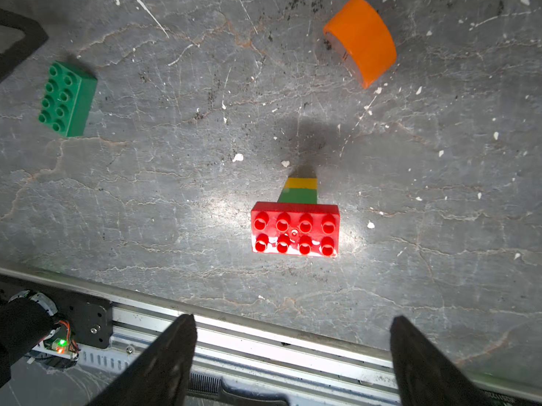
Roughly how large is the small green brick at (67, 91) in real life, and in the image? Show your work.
Physical span ≈ 6.6 cm
Opposite edges: (56, 132), (75, 67)
Span in the image = √((75 - 56)² + (132 - 67)²) = 68 px
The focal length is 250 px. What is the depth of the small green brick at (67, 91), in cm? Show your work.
Depth = focal length · physical span / span in the image = 250 · 6.6 / 68 = 24.3 cm
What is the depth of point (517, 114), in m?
0.233
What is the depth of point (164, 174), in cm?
28.0
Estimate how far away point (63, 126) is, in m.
0.255
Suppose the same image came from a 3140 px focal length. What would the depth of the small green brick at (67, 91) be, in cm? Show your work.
Depth = focal length · physical span / span in the image = 3140 · 6.6 / 68 = 304.8 cm
